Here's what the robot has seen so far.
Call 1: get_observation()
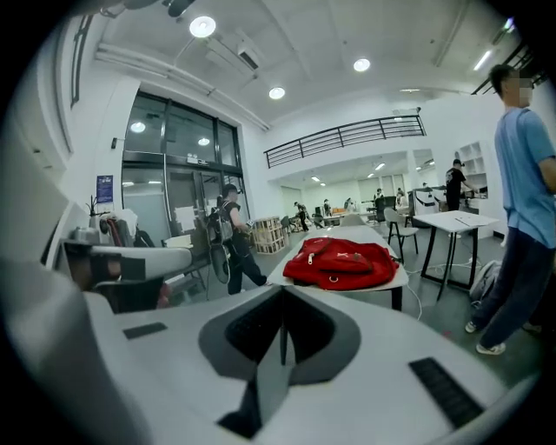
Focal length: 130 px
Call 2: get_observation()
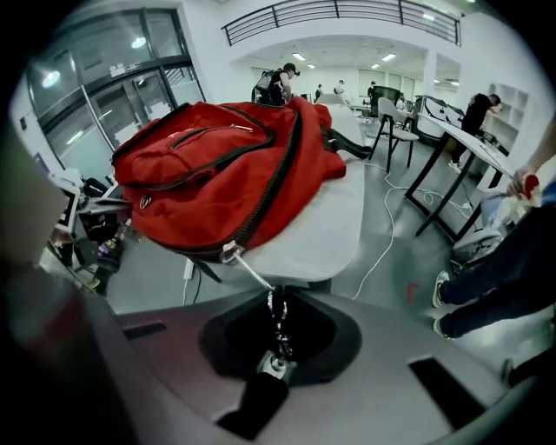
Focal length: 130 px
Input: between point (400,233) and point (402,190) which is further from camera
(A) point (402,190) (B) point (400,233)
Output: A
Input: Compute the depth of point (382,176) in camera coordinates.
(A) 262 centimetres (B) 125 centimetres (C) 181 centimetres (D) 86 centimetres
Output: B
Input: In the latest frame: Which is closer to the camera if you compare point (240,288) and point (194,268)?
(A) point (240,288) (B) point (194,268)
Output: A
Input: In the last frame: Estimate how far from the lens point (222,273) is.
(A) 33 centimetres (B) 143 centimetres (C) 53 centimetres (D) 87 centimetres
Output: D
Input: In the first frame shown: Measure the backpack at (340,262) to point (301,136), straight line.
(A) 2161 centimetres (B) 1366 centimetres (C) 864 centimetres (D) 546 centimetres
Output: D
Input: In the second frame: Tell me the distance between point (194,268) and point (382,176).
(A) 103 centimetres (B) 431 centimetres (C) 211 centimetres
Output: C
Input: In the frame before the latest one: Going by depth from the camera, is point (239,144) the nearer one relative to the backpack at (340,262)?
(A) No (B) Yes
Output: A
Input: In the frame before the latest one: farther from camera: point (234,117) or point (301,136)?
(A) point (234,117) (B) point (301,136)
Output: B
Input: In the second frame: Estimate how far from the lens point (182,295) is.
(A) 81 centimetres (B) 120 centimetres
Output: A
